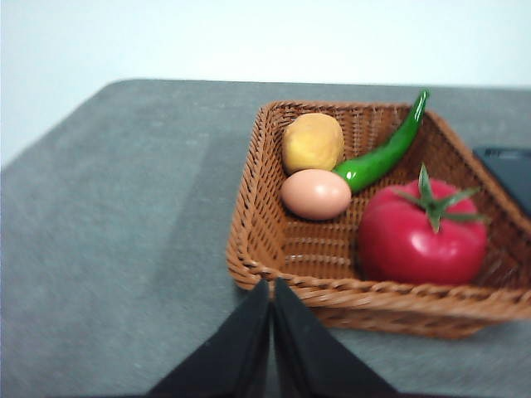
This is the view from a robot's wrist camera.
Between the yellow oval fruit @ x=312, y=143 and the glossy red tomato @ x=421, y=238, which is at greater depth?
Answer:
The yellow oval fruit.
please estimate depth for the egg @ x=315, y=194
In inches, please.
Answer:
12.2 inches.
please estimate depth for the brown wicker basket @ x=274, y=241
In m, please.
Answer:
0.286 meters.
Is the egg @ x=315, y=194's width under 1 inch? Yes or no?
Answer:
No.
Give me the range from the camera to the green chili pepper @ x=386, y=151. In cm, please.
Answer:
38.1 centimeters.
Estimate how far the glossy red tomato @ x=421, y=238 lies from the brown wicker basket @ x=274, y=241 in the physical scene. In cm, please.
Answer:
10.8 centimeters.
